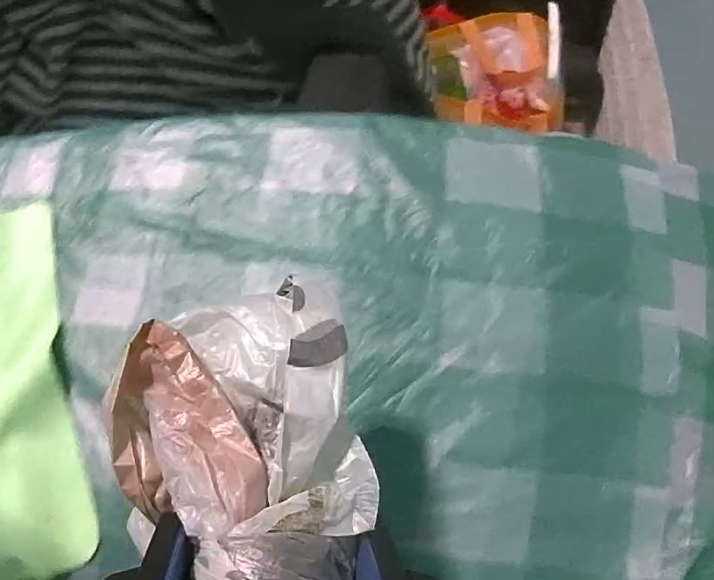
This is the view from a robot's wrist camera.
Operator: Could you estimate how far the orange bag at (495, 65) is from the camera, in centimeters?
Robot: Its depth is about 69 cm.
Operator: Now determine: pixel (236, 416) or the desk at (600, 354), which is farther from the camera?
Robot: The desk at (600, 354) is further away.
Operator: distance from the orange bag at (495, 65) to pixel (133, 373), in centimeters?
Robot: The distance is about 71 cm.
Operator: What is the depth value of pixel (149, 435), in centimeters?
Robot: 11 cm, roughly.
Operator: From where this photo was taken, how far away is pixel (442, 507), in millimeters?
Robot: I'd say 154 mm.
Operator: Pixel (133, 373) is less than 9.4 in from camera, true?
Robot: Yep
